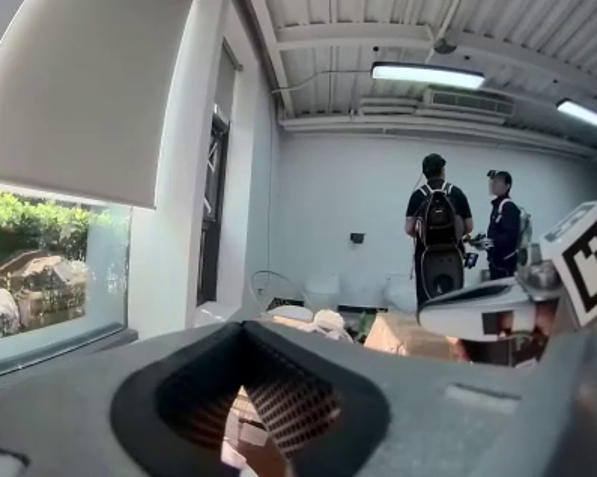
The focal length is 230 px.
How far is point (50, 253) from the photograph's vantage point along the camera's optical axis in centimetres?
53.0

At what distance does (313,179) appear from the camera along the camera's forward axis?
322.3 cm

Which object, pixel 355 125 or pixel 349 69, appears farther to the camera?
pixel 355 125

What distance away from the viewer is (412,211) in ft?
6.527

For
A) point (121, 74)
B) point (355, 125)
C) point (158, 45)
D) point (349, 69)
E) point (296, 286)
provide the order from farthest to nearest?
point (296, 286), point (355, 125), point (349, 69), point (158, 45), point (121, 74)

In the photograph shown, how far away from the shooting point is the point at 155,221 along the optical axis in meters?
0.903

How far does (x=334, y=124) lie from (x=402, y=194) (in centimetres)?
135.6

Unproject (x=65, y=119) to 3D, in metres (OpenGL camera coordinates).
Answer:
(-0.673, 0.346, -0.387)

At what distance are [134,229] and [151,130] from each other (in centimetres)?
49.3

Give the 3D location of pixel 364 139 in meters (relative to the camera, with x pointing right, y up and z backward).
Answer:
(1.012, 1.417, -3.173)

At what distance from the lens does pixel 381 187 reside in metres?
3.172

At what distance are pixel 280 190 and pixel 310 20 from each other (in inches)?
85.07

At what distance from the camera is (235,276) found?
69.31 inches

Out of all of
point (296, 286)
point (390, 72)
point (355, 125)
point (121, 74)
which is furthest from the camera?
point (296, 286)

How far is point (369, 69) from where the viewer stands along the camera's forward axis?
218.1cm

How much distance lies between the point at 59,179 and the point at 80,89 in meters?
0.311

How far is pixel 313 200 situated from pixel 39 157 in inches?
119.76

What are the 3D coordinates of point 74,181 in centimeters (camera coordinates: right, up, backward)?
(-67.9, 16.4, -46.8)

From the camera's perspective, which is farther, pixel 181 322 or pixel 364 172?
pixel 364 172

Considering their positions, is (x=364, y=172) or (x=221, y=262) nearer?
(x=221, y=262)

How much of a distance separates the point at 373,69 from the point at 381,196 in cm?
171.9

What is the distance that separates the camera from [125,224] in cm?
91.0

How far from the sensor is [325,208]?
10.550 feet
